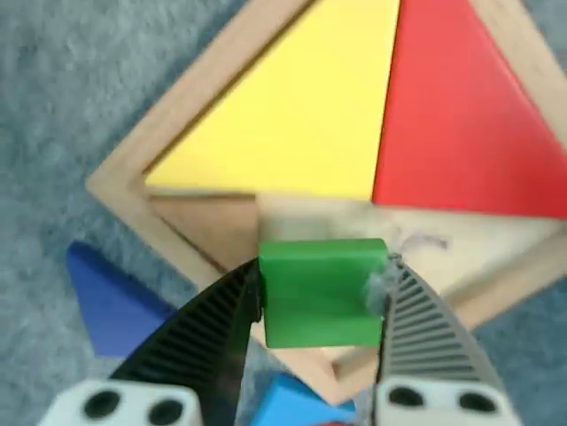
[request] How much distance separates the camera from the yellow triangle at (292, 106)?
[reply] 11.0 cm.
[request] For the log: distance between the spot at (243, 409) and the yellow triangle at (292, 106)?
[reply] Around 13.2 cm, point to point.
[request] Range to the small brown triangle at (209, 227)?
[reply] Roughly 12.8 cm from the viewpoint.
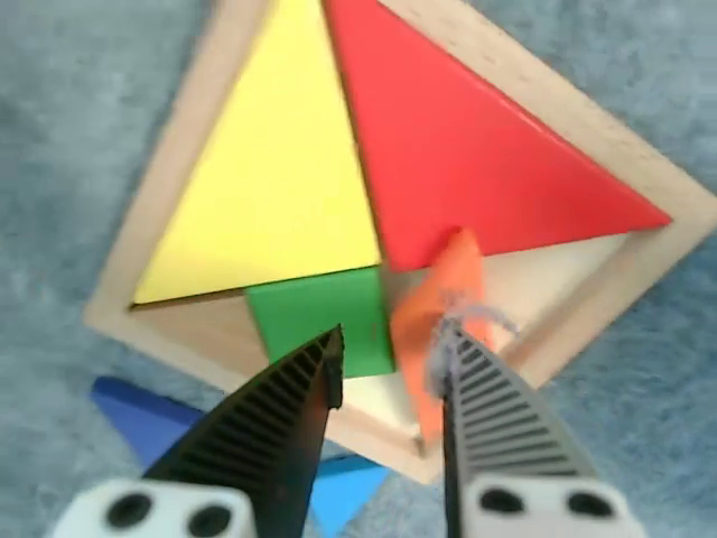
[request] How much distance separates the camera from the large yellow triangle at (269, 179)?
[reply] 12.0 cm.
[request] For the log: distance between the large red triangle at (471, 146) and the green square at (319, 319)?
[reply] Around 6.0 cm, point to point.
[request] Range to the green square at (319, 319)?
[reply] Roughly 13.8 cm from the viewpoint.
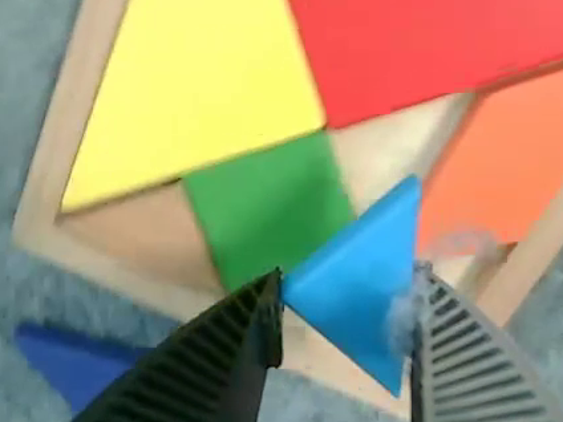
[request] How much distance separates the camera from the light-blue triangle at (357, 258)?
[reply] 11.2 cm.
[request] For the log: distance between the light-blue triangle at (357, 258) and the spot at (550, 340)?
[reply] Around 7.9 cm, point to point.
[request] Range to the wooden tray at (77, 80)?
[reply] Roughly 13.7 cm from the viewpoint.
